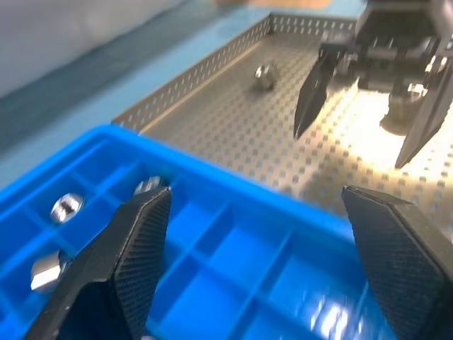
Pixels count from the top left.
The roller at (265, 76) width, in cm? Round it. 3 centimetres.
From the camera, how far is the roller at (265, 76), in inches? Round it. 16 inches.
